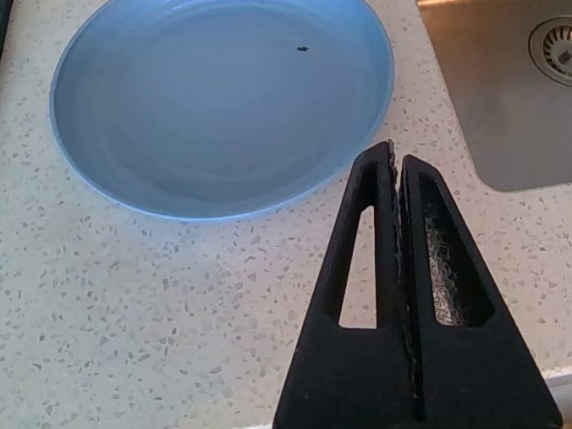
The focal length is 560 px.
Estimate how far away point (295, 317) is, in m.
0.287
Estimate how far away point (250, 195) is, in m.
0.308
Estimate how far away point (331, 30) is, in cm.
36.1
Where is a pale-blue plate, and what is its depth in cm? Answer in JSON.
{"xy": [222, 82], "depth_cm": 35.3}
